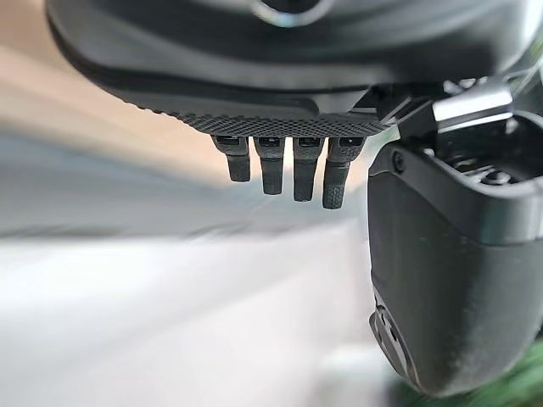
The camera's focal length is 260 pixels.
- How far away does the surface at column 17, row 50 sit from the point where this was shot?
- 18.0 cm
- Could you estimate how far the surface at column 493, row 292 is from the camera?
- 5.3 cm
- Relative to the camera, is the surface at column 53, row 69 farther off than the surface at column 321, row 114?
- Yes
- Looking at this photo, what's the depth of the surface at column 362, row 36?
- 4.2 cm
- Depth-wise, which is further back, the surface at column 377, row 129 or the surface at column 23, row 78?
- The surface at column 23, row 78
